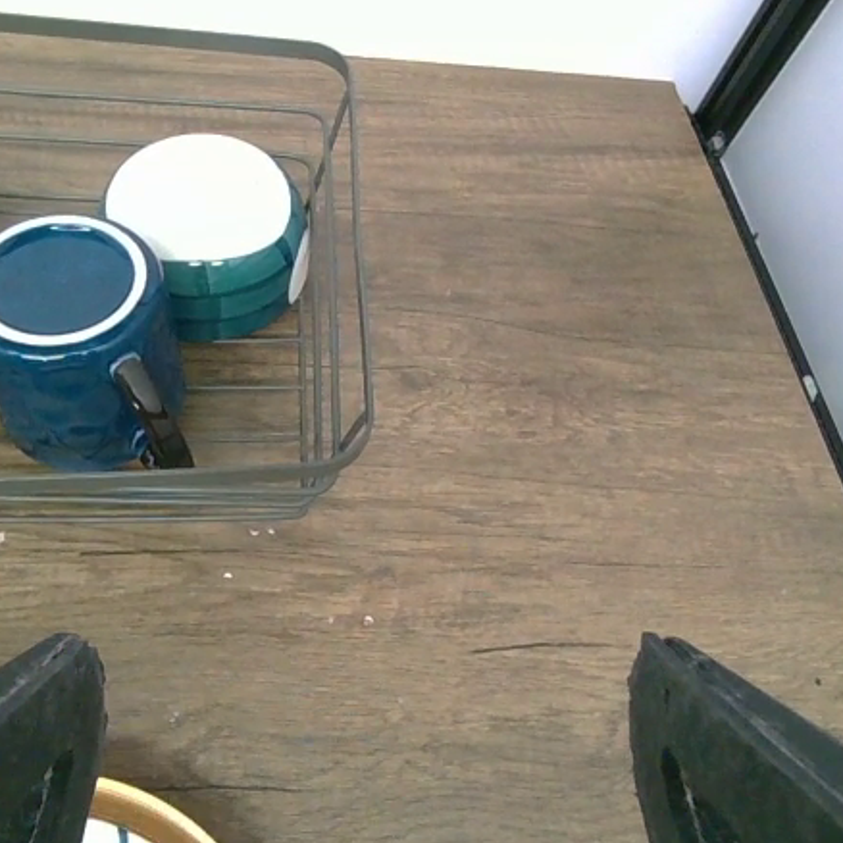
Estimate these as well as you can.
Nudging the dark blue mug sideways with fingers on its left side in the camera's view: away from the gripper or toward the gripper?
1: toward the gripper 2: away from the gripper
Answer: 1: toward the gripper
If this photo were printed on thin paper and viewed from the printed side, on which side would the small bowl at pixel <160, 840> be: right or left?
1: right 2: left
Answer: 2: left
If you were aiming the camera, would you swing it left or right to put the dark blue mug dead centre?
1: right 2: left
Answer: 2: left
